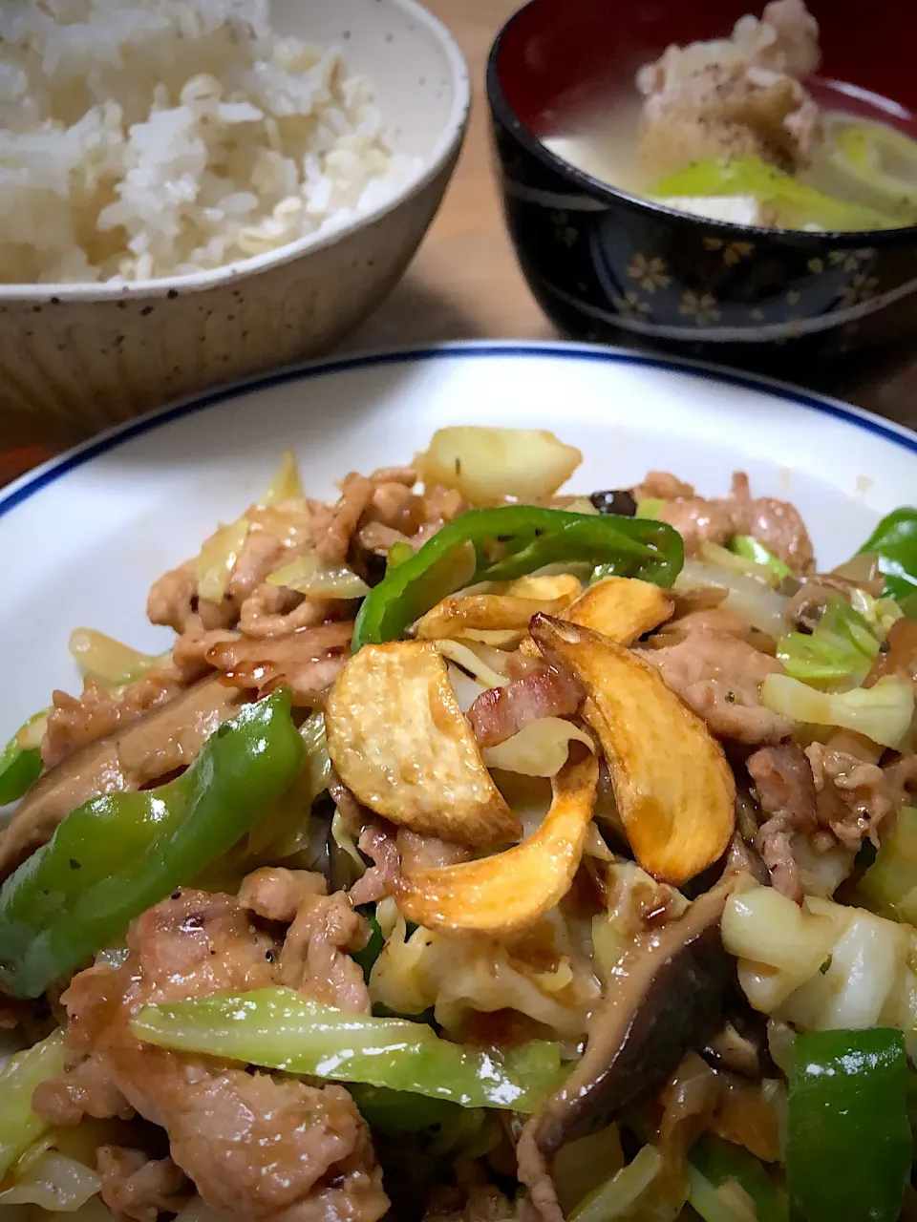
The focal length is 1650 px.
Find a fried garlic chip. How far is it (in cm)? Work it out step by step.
Location: (650, 753)
Opposite edges: (546, 616), (711, 863)
Apparent size = sqrt((711 - 546)**2 + (863 - 616)**2) = 297 px
Actual size ~ 3.2 cm
Depth = focal length * actual size / apparent size = 1650 * 3.2 / 297 = 17.8 cm
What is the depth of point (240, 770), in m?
0.18
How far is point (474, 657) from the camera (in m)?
0.19
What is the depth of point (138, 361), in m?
0.25
